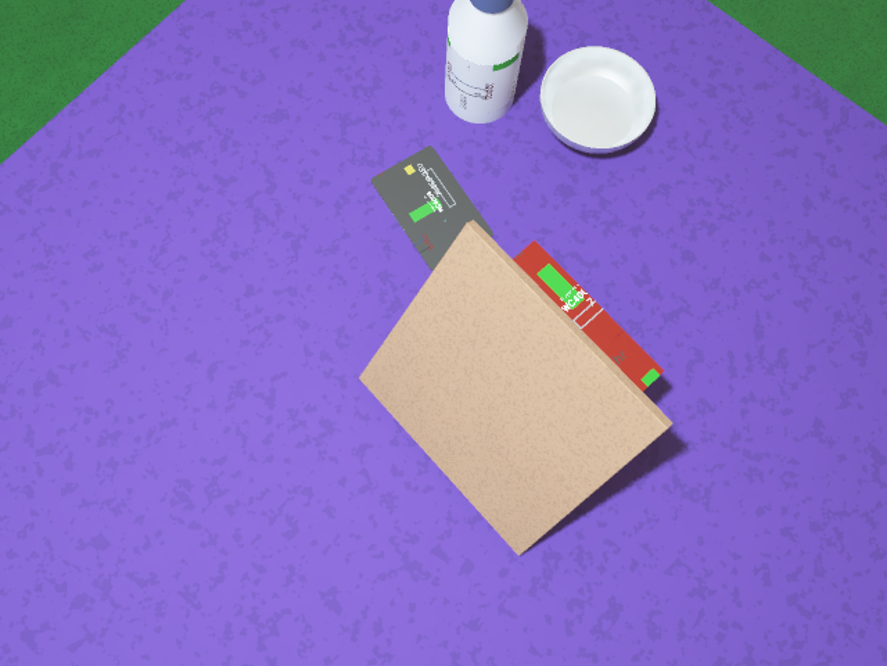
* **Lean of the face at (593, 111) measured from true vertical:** 90°
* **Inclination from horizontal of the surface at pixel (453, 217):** 0°
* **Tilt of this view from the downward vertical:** 17°
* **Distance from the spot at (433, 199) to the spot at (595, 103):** 145 mm
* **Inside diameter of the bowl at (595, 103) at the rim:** 82 mm
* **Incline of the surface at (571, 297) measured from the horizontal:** 0°
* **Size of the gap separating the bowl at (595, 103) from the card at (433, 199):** 77 mm
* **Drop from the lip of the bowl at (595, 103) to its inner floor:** 21 mm
